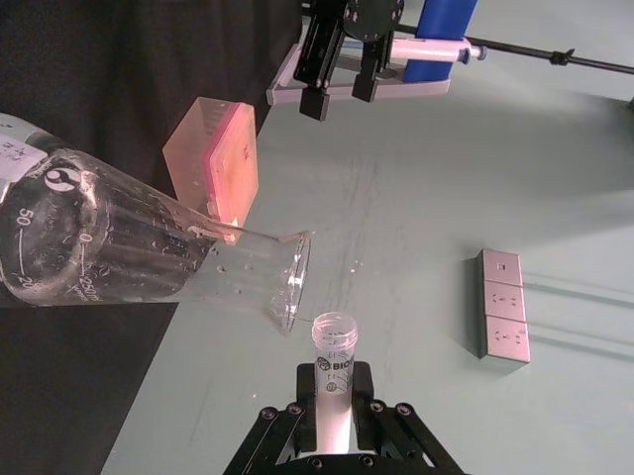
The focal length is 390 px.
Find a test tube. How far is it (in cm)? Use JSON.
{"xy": [333, 370], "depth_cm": 14.6}
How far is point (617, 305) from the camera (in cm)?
86.4
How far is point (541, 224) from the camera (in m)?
0.979
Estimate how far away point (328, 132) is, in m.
1.102
